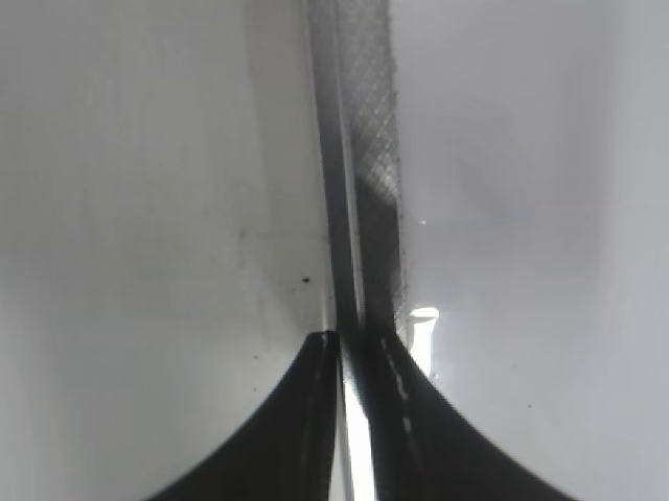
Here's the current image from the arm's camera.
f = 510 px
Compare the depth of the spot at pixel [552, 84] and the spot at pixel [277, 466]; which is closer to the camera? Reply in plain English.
The spot at pixel [277, 466].
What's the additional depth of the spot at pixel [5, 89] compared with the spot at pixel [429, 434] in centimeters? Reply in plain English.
The spot at pixel [5, 89] sits 3.2 cm further back.
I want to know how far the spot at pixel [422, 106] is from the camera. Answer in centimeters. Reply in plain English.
Approximately 10.5 cm.
